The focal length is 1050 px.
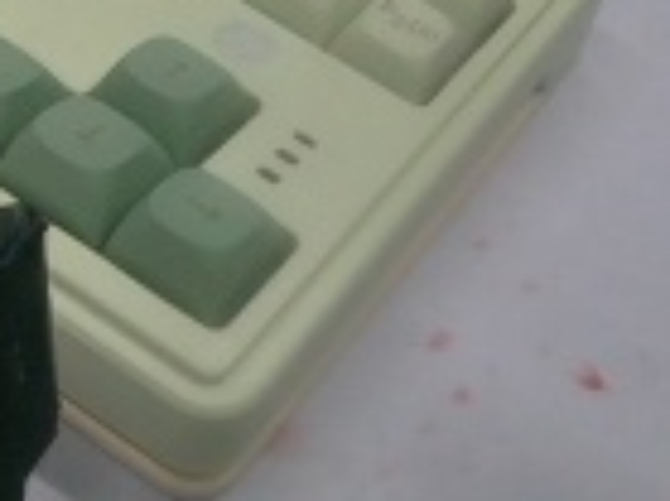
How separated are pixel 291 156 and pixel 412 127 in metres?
0.022

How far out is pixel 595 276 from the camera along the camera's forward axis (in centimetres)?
19.6

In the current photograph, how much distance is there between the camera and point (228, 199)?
0.460 ft

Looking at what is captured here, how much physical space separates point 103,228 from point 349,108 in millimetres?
47

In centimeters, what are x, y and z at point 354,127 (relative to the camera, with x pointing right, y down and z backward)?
(0.3, -1.9, -16.4)

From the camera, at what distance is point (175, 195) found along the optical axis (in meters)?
0.138

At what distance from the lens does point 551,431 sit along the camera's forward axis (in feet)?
0.556

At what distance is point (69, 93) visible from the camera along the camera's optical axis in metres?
0.151

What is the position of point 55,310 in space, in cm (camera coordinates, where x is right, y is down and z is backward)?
(-3.5, 0.8, -13.2)

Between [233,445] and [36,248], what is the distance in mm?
52

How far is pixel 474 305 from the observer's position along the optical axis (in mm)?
182

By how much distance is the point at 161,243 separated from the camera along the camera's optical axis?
0.135 metres

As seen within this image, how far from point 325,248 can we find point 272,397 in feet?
0.075

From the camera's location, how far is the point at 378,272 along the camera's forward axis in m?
0.159

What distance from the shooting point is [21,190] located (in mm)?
140

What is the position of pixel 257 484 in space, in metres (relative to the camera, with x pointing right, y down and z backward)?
(-0.011, 0.033, -0.148)
